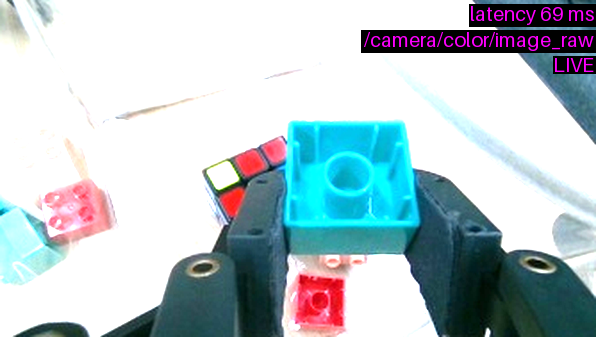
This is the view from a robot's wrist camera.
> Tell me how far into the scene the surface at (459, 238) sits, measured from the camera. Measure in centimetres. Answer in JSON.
{"answer_cm": 7.0}
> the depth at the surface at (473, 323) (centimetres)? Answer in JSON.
{"answer_cm": 7.3}
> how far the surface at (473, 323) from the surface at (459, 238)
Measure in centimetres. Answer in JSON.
{"answer_cm": 1.8}
